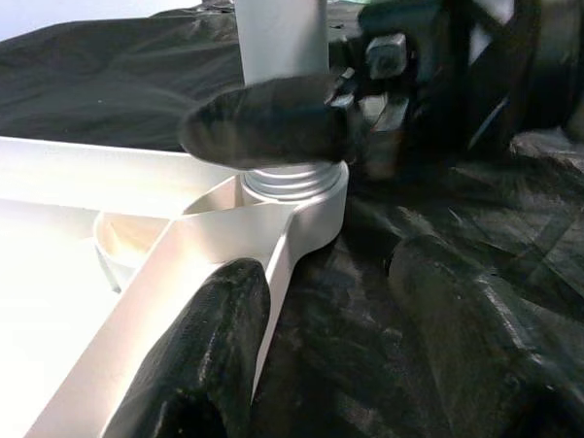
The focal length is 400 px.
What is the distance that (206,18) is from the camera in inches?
19.07

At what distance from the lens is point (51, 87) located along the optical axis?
0.366 m

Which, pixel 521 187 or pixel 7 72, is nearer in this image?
pixel 521 187

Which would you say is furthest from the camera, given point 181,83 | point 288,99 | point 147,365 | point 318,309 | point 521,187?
point 181,83

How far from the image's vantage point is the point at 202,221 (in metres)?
0.191

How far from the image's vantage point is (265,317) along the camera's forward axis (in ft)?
0.332

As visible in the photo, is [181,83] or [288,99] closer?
[288,99]

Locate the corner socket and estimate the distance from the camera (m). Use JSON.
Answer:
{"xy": [297, 187], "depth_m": 0.171}

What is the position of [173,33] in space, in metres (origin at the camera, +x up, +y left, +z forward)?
(0.214, 0.137, 0.451)

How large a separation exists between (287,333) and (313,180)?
0.215ft

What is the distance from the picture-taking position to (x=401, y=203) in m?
0.213

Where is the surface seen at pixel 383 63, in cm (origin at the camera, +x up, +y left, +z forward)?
(5.2, -3.0, 13.0)

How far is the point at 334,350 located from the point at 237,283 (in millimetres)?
81

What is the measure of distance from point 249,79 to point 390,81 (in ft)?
0.181

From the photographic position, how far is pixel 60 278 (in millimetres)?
194

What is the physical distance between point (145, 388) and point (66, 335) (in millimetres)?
140

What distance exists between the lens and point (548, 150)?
23.6 cm

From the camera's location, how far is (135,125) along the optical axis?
0.988 ft
